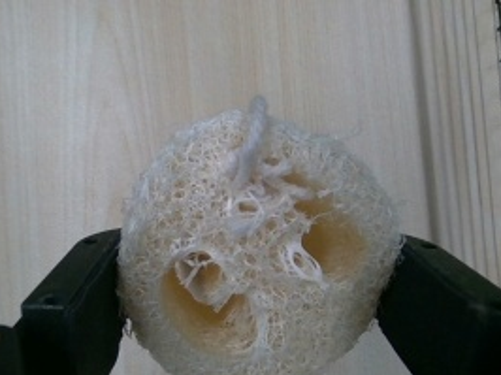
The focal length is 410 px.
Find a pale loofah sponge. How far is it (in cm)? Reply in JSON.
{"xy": [260, 240], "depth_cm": 7.3}
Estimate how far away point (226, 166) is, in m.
0.069
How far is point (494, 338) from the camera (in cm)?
6.5
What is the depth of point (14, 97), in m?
0.183
